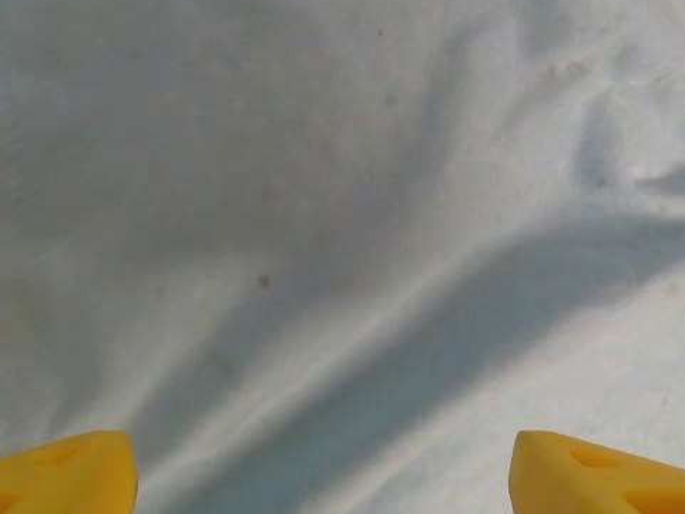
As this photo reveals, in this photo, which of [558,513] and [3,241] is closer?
[558,513]

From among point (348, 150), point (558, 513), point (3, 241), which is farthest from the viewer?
point (348, 150)

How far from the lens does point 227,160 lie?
11.1 cm

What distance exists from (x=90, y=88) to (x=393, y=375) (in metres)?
0.092

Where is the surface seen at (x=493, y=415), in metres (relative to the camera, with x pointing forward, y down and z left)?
(0.152, 0.043, -0.040)

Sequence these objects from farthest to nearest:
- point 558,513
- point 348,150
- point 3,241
point 348,150 → point 3,241 → point 558,513

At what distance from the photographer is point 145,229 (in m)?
0.108

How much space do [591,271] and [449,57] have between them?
69 millimetres

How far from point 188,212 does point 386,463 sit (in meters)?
0.082

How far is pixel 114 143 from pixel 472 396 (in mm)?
107

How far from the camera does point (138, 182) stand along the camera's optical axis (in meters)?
0.106

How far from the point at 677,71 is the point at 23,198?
0.155 m

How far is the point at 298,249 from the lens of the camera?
4.78 inches

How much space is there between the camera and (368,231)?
0.126 meters

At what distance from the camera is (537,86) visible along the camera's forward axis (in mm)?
132

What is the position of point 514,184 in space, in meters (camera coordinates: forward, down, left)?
(0.137, -0.018, -0.041)

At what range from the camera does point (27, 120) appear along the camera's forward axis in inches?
3.78

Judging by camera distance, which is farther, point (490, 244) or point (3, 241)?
point (490, 244)

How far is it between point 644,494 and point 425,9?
9.6 centimetres

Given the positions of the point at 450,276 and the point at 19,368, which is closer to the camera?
the point at 19,368

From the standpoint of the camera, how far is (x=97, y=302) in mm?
108

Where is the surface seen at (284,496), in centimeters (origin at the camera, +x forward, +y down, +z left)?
(13.6, 5.8, 1.4)

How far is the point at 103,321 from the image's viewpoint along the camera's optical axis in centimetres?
11.0
